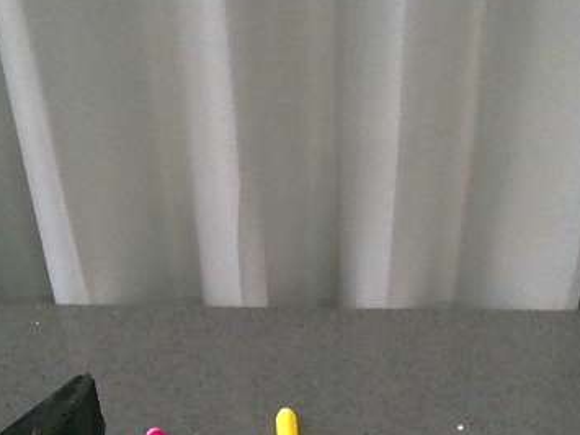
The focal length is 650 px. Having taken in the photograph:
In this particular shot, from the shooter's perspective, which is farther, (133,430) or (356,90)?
(356,90)

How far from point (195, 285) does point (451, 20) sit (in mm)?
360

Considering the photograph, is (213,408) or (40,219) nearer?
(213,408)

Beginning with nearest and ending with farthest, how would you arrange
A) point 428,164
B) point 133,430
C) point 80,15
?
1. point 133,430
2. point 80,15
3. point 428,164

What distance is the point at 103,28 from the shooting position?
1.843 ft

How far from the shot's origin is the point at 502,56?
0.562m

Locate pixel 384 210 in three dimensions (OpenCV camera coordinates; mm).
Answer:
(87, -6, 599)

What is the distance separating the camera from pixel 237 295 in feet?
2.104

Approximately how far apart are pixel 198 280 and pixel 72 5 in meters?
0.288

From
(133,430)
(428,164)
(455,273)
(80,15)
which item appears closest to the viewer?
(133,430)

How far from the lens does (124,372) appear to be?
561 mm

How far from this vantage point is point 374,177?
591 millimetres

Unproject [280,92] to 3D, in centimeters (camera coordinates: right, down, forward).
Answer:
(-0.8, -10.9, 57.7)

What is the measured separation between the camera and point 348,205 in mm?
621

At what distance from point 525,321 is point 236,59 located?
0.357 metres

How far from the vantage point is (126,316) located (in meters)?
0.632

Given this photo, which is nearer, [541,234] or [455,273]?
[541,234]

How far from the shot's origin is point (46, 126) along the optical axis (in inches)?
22.18

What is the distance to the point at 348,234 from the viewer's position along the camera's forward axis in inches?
24.95

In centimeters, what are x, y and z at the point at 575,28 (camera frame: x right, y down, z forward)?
(23.3, -15.4, 53.1)

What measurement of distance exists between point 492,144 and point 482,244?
0.105m

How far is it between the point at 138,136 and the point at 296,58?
16.7cm

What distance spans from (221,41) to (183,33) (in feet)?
0.150
